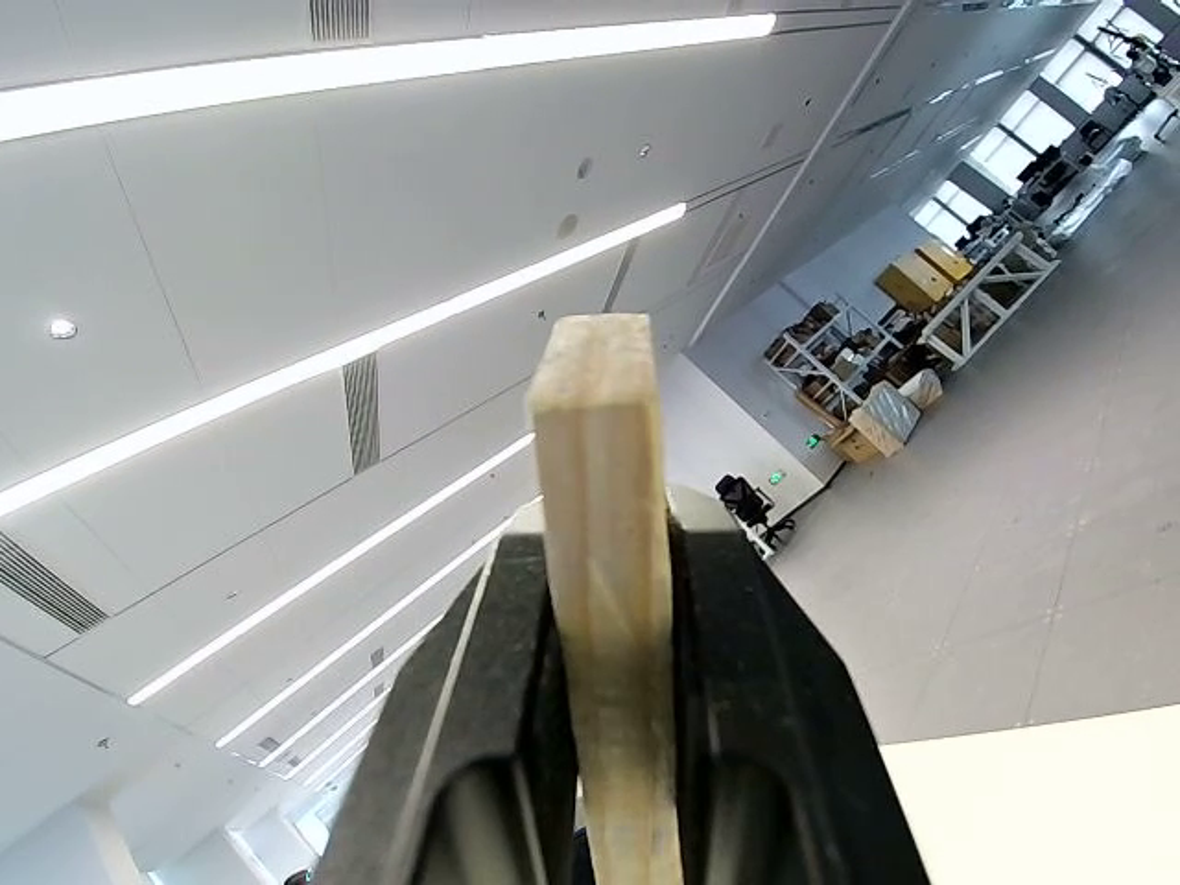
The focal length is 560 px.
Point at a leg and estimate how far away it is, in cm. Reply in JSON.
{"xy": [601, 517], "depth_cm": 6.3}
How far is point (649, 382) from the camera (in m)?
0.06
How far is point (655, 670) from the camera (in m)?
0.07
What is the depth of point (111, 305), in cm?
160.4
